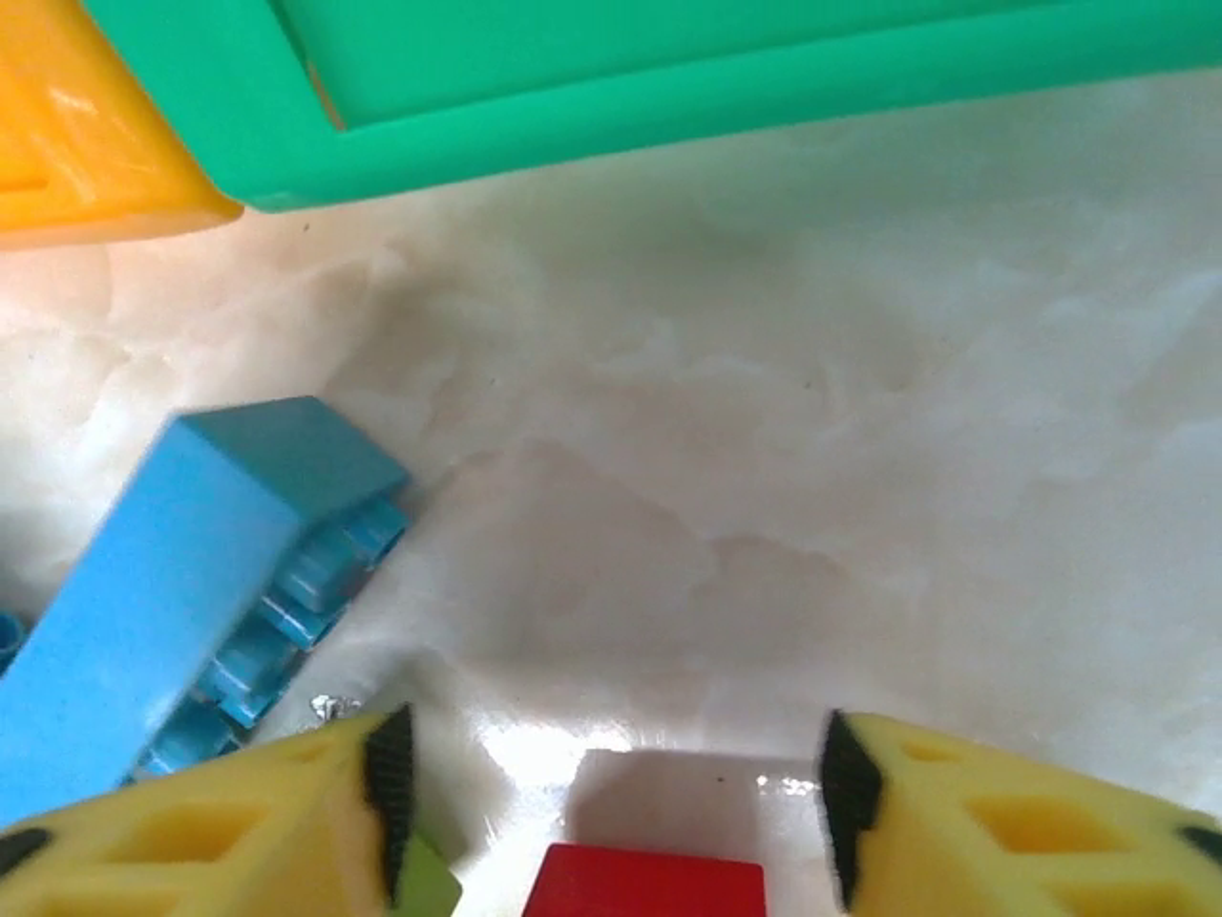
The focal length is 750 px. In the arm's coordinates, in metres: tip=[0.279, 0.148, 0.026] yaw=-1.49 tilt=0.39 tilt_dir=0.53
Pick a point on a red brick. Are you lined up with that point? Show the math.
Red brick: at (646, 885)
Where the gripper would land: (637, 692)
Offset right in the image ≈ 0.002 m
Offset up in the image ≈ -0.023 m
Image right, in the arm's axes = (cos(yaw), sin(yaw)) = (cos(-1.49), sin(-1.49)) = (0.081, -0.997)
Image up, in the arm's axes = (-sin(yaw), cos(yaw)) = (0.997, 0.081)
Move = offset right · image right + offset up · image up = 0.002 · (0.081, -0.997) + (-0.023) · (0.997, 0.081) = (-0.023, -0.004) m
Goal = tip + move = (0.279, 0.148) + (-0.023, -0.004) = (0.256, 0.144) m
Distance to move = √((-0.023)² + (-0.004)²) = 0.023 m
Lined up (within 0.02 m)? 0.023 ≥ 0.02, so no
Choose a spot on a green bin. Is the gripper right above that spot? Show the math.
Green bin: at (669, 75)
Where the gripper would land: (637, 692)
Offset right in the image ≈ 0.008 m
Offset up in the image ≈ 0.074 m
Image right, in the arm's axes = (cos(yaw), sin(yaw)) = (cos(-1.49), sin(-1.49)) = (0.081, -0.997)
Image up, in the arm's axes = (-sin(yaw), cos(yaw)) = (0.997, 0.081)
Move = offset right · image right + offset up · image up = 0.008 · (0.081, -0.997) + 0.074 · (0.997, 0.081) = (0.074, -0.002) m
Goal = tip + move = (0.279, 0.148) + (0.074, -0.002) = (0.353, 0.146) m
Distance to move = √(0.074² + (-0.002)²) = 0.074 m
Lined up (within 0.02 m)? 0.074 ≥ 0.02, so no
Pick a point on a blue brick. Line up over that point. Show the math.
Blue brick: at (184, 595)
Where the gripper would land: (637, 692)
Offset right in the image ≈ -0.049 m
Offset up in the image ≈ 0.021 m
Image right, in the arm's axes = (cos(yaw), sin(yaw)) = (cos(-1.49), sin(-1.49)) = (0.081, -0.997)
Image up, in the arm's axes = (-sin(yaw), cos(yaw)) = (0.997, 0.081)
Move = offset right · image right + offset up · image up = -0.049 · (0.081, -0.997) + 0.021 · (0.997, 0.081) = (0.017, 0.051) m
Goal = tip + move = (0.279, 0.148) + (0.017, 0.051) = (0.296, 0.199) m
Distance to move = √(0.017² + 0.051²) = 0.054 m
Lined up before moving (within 0.02 m)? 0.054 ≥ 0.02, so no
